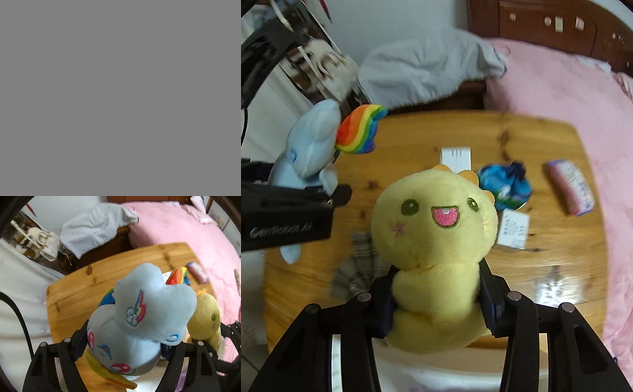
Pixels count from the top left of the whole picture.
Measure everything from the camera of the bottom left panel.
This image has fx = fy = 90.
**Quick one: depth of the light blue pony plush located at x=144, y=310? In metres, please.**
Roughly 0.059 metres

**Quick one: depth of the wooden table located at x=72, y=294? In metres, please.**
Roughly 0.284 metres

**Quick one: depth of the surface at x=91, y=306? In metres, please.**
Roughly 0.266 metres

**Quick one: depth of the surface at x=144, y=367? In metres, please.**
Roughly 0.065 metres

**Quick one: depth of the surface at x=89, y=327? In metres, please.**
Roughly 0.085 metres

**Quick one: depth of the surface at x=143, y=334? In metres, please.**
Roughly 0.061 metres

